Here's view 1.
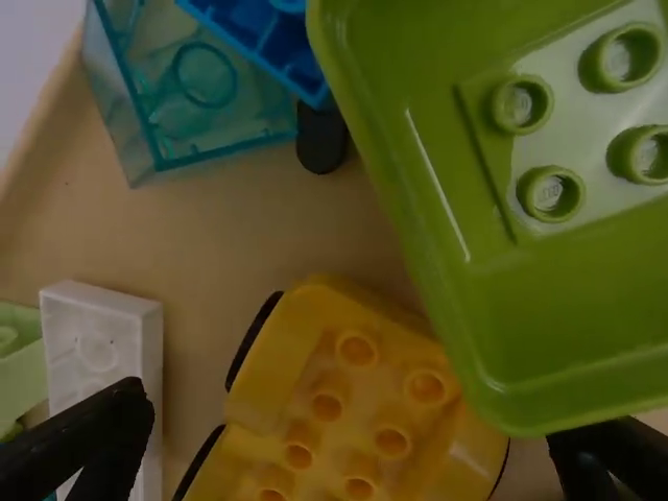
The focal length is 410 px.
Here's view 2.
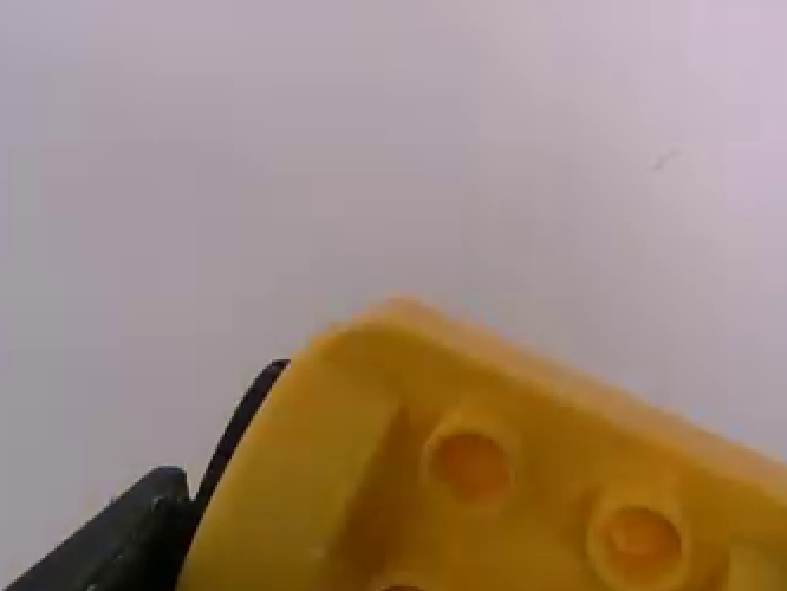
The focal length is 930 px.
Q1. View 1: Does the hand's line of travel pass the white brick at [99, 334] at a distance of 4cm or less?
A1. no

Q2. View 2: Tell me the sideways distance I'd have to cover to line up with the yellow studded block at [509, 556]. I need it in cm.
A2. Something like 0.2cm to the right.

